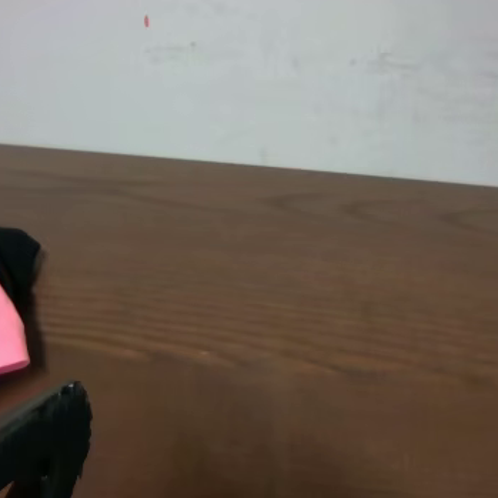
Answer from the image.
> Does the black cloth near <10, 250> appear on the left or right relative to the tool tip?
left
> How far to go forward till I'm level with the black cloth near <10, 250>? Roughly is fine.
10 in
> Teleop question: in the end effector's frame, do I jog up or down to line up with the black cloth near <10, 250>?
down
